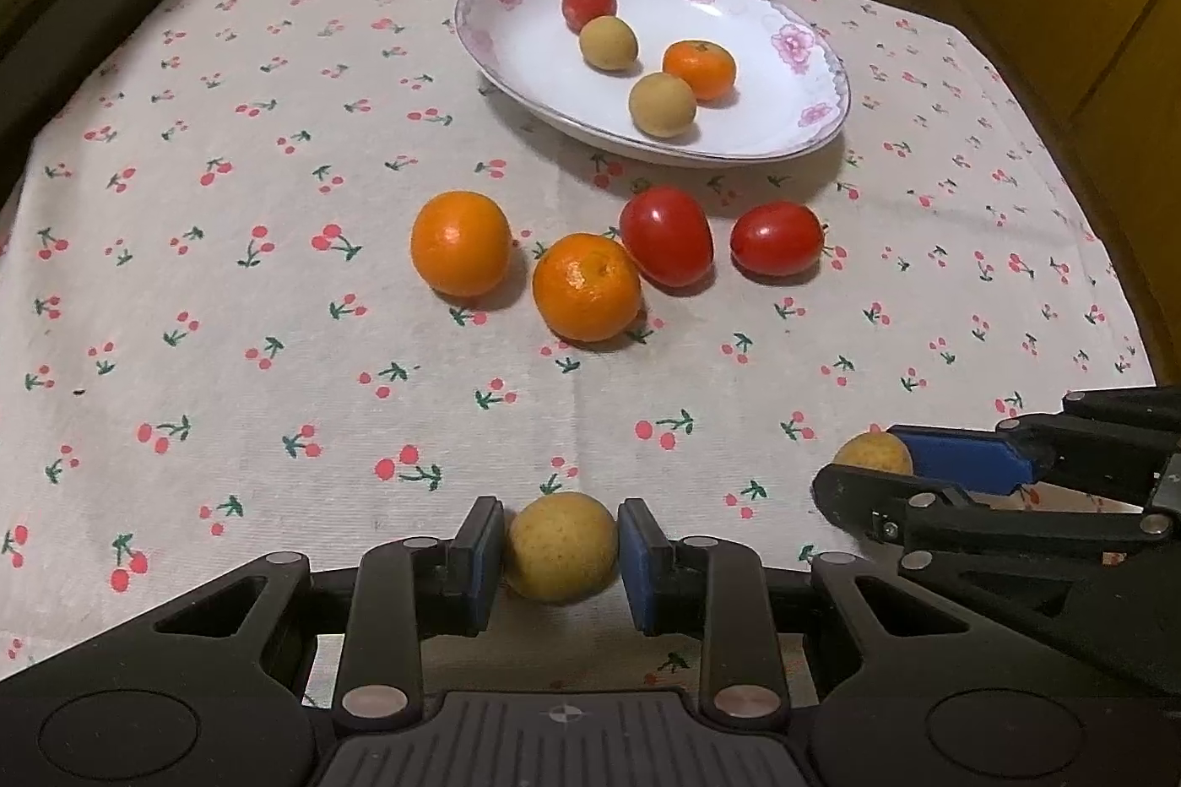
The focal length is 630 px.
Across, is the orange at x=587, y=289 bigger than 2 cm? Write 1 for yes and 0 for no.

1

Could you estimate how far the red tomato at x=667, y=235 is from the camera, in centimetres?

20.9

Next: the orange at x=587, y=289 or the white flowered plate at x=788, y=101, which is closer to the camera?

orange

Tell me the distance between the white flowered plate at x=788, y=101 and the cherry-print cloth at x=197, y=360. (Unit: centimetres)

28.0

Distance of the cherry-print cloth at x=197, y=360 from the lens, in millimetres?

185

